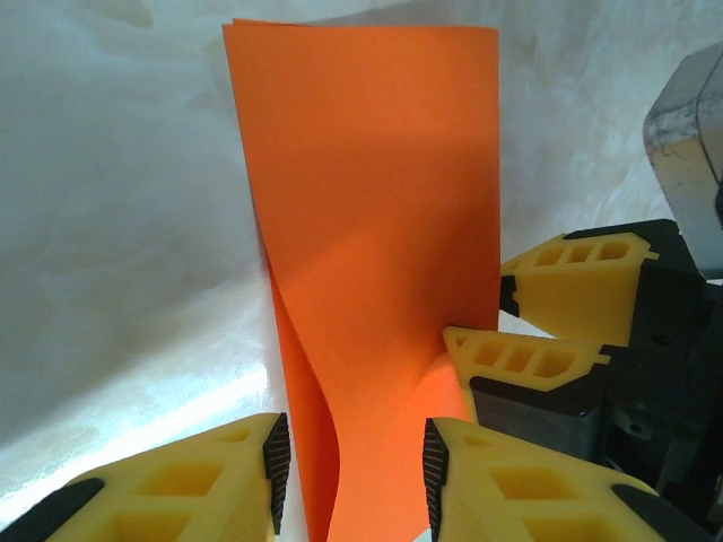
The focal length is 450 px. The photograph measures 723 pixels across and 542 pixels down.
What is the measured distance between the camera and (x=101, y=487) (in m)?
0.06

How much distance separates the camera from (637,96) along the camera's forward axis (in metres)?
0.25

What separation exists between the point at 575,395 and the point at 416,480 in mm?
96

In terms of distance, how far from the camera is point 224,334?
0.12m

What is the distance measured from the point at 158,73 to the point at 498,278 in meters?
0.14

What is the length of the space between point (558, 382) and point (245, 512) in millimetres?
90

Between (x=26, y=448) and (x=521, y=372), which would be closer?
(x=26, y=448)

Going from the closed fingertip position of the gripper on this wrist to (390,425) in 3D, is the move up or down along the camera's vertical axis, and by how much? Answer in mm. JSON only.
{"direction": "down", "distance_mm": 23}

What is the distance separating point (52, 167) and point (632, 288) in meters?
0.17

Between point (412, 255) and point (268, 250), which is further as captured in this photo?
point (412, 255)

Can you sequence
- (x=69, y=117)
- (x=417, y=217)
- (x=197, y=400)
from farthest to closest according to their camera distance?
(x=417, y=217), (x=197, y=400), (x=69, y=117)

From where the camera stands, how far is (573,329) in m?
0.17

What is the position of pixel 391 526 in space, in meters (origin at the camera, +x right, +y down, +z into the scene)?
(0.015, 0.104, 0.183)

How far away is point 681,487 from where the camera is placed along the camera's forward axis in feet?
0.35

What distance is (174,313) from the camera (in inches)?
4.34

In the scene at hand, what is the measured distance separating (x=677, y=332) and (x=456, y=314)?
0.07 m

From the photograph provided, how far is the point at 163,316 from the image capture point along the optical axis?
0.11 metres

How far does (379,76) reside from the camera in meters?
0.13

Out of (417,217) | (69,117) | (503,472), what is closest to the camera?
(503,472)

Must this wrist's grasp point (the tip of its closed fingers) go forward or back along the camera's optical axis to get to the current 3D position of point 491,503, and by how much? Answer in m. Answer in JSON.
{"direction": "back", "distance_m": 0.035}

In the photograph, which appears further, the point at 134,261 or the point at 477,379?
the point at 477,379

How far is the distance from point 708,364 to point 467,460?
0.255ft

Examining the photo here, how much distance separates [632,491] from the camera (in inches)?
2.42

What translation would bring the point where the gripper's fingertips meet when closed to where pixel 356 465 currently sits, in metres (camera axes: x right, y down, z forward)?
(0.000, 0.035, 0.068)

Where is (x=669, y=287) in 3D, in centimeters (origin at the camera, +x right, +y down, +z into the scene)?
(9.9, 0.4, 13.9)

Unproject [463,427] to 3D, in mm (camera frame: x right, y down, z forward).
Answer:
(21, 29, 83)

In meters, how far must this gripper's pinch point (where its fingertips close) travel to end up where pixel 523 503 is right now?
0.04
